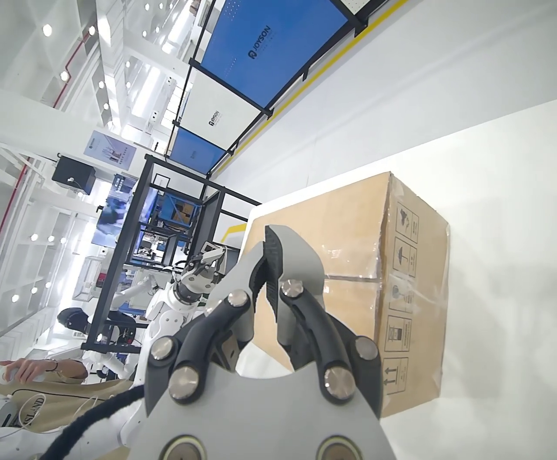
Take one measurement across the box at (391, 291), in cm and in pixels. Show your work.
True size ≈ 27.0 cm
Edges: (313, 197), (442, 352)
Size in pixels = sqrt((442 - 313)^2 + (352 - 197)^2) = 202 px
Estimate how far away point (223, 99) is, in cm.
284.9
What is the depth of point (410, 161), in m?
0.37
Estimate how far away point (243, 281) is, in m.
0.09
